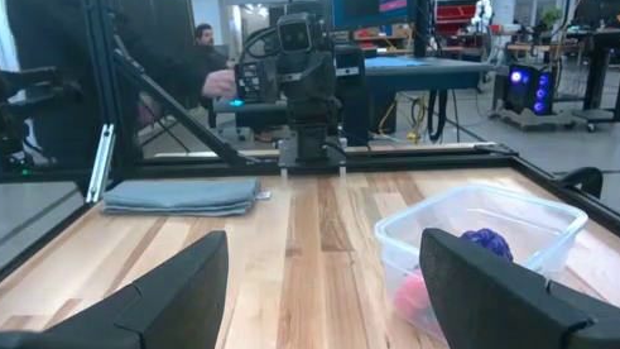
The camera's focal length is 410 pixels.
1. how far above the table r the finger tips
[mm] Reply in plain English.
The fingertips are 205 millimetres off the table.
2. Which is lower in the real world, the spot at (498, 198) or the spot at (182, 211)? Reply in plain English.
Of the spot at (498, 198) and the spot at (182, 211), the spot at (182, 211) is lower.
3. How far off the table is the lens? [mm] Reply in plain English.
The lens's height over the table is 261 millimetres.
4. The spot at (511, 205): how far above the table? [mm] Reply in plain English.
The spot at (511, 205) is 67 millimetres above the table.
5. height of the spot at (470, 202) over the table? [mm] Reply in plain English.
Measured up from the table, the spot at (470, 202) is at 70 millimetres.
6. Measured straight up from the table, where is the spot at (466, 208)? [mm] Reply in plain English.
Measured up from the table, the spot at (466, 208) is at 64 millimetres.
